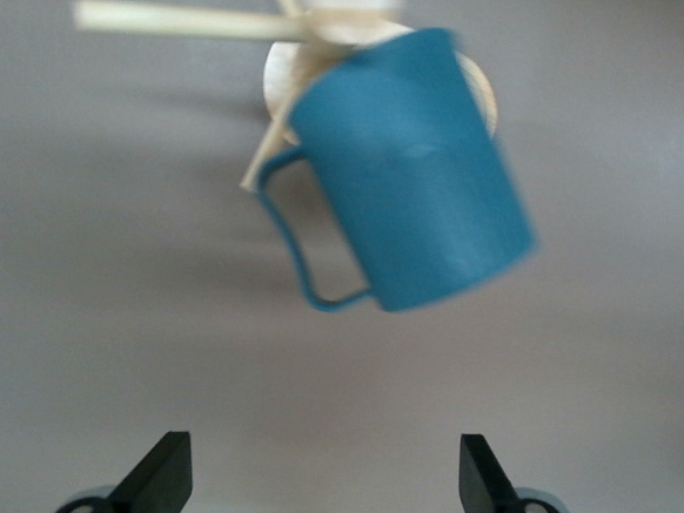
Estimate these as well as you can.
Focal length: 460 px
Measured from the camera, the closer of pixel x=100, y=278 and pixel x=333, y=4 is pixel x=333, y=4.
Going straight from pixel x=266, y=492 to pixel x=225, y=278 covers 27.6 centimetres.
In camera coordinates, pixel x=266, y=492 has a depth of 53.7 centimetres.
Pixel x=225, y=278 lies at roughly 44.9 centimetres from the camera.
Looking at pixel x=504, y=13 and pixel x=583, y=315, the camera sits closer to pixel x=504, y=13.
From the lens, pixel x=79, y=297 is about 43.6 centimetres away.
As the crow flies, pixel x=100, y=278 to pixel x=79, y=297 is 2.8 centimetres.
